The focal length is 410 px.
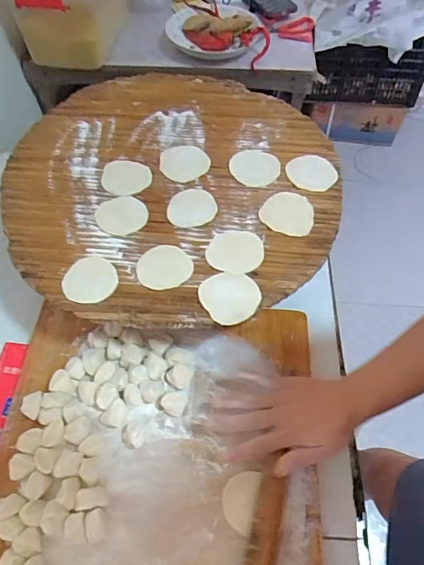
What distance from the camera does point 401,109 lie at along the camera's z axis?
5.866 feet

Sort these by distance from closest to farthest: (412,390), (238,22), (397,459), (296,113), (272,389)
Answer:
(412,390), (272,389), (296,113), (397,459), (238,22)

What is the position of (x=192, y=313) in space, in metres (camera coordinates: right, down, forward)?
(-0.022, 0.035, 0.462)

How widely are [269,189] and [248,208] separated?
4.8 centimetres

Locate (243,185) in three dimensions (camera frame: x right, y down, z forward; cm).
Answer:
(4.4, -13.3, 57.7)

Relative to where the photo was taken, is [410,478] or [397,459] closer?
[410,478]

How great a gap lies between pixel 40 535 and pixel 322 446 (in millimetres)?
306

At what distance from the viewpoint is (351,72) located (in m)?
1.666

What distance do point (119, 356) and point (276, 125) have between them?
0.417 metres

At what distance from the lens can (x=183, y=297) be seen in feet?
1.549

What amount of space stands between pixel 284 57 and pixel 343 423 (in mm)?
814

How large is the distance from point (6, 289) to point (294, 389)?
44.3cm

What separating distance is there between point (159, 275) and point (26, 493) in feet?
0.903

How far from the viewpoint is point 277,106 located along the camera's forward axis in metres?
0.668

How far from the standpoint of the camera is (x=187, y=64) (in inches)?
35.62

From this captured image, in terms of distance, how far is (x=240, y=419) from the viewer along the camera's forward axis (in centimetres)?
45.7

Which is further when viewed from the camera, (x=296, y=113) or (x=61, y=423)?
(x=296, y=113)

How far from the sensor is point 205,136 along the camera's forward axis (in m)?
0.632

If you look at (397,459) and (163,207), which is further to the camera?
(397,459)

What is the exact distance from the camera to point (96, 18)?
0.842 m

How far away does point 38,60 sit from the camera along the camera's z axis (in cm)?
89.1

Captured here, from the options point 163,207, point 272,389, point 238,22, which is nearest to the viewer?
point 272,389

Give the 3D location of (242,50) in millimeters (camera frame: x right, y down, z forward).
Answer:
(64, -483, 882)
